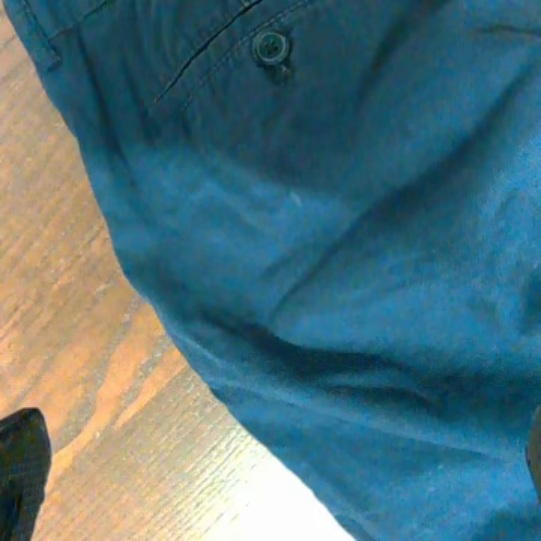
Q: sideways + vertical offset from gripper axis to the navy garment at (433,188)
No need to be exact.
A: right by 55 mm, up by 23 mm
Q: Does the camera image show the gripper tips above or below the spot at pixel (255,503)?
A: above
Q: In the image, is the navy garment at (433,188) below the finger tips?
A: no
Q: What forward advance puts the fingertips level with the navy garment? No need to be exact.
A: 106 mm
